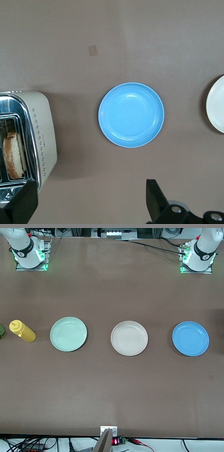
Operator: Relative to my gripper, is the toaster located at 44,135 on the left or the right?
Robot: left
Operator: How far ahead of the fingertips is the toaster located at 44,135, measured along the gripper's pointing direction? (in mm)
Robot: 296 mm
